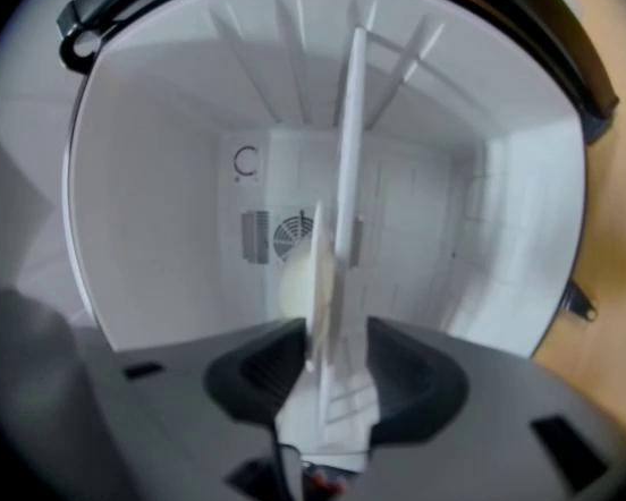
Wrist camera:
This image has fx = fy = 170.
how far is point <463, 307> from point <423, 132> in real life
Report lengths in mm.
Approx. 254 mm.
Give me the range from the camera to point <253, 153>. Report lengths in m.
Approx. 0.231 m.
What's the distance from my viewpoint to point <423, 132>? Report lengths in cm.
Approx. 16.1 cm.
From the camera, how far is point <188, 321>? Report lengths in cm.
Approx. 19.4 cm.
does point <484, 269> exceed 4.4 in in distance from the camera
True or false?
True.
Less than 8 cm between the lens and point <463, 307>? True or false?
False.
